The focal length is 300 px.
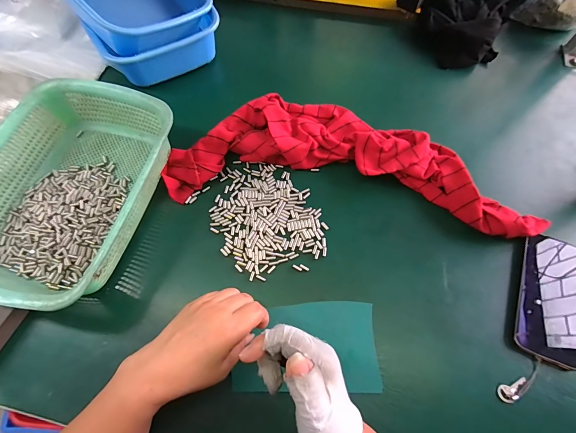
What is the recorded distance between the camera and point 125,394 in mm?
275

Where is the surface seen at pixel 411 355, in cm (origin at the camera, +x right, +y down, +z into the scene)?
(14.9, 16.7, 36.4)

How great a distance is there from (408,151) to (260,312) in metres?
0.304

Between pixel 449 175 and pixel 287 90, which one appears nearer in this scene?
pixel 449 175

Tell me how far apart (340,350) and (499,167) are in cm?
40.4

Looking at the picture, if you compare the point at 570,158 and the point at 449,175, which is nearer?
the point at 449,175

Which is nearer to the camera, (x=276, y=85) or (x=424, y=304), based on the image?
(x=424, y=304)

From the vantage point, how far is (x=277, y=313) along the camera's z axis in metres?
0.382

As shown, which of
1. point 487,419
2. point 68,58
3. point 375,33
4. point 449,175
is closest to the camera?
point 487,419

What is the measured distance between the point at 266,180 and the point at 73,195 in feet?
0.891

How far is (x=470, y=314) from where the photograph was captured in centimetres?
38.3

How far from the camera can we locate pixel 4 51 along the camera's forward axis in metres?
0.557

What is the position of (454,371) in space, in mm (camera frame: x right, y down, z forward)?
(197, 183, 358)

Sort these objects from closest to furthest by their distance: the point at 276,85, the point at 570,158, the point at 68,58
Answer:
the point at 570,158 → the point at 68,58 → the point at 276,85

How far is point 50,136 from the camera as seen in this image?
17.97 inches

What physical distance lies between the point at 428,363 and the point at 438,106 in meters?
0.464

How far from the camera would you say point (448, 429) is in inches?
13.20

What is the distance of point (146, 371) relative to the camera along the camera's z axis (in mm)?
280

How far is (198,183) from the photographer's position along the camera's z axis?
1.452ft

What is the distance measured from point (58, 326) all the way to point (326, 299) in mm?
339

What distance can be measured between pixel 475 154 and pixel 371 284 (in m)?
0.320

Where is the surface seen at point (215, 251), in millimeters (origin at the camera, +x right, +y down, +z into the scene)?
(-100, 48, 414)

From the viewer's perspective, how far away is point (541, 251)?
0.395m
